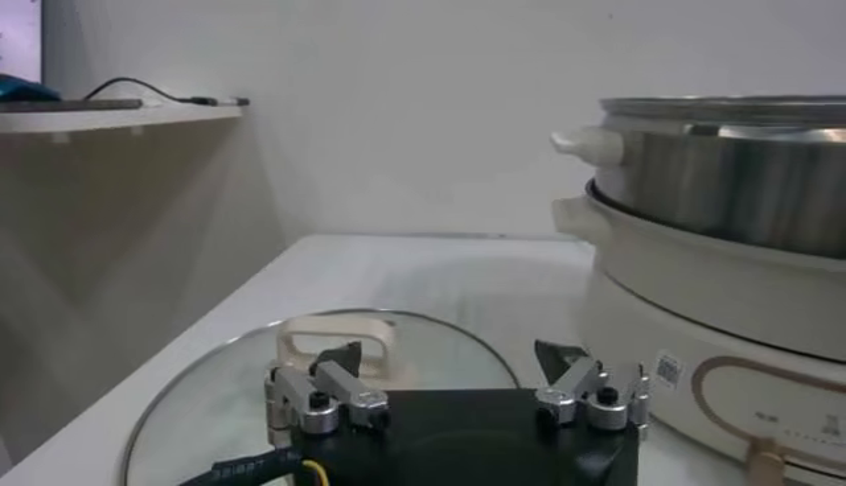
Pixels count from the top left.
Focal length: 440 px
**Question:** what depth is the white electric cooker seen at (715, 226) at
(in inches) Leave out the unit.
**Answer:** 9.5

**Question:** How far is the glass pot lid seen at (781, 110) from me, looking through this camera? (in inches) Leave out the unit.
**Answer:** 8.2

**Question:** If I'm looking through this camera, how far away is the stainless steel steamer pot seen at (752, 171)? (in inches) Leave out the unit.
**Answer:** 8.7

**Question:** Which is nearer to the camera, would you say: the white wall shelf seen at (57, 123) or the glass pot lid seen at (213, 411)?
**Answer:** glass pot lid

